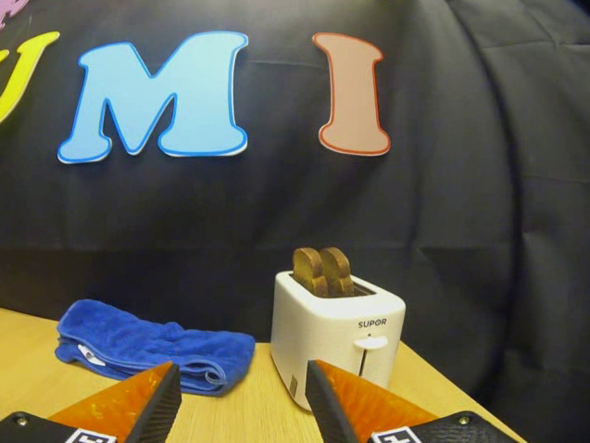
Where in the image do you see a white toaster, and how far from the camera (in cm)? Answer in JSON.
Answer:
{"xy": [337, 330], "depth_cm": 28.5}

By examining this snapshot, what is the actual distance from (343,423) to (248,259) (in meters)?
0.434

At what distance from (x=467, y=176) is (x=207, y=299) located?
1.930 feet

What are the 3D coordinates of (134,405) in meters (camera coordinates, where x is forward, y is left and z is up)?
(0.081, 0.059, -0.081)

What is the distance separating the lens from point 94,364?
315 mm

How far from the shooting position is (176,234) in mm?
473

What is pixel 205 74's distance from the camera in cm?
45.8

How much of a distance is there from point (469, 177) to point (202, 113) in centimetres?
53.6

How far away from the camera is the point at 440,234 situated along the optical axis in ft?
1.809

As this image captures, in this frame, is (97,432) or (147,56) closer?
(97,432)

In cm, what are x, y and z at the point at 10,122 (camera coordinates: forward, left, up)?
(37.2, 58.0, 26.3)

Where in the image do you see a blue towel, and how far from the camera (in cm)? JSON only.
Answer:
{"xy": [152, 347], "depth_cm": 38.5}

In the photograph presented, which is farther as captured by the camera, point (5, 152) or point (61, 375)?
point (5, 152)

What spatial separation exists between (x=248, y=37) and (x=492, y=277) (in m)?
0.714

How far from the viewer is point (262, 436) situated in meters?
0.248

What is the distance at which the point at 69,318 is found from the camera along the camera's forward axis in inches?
15.23

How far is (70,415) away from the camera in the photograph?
6.0 centimetres

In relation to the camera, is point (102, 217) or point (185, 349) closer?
point (185, 349)

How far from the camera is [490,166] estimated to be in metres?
0.520
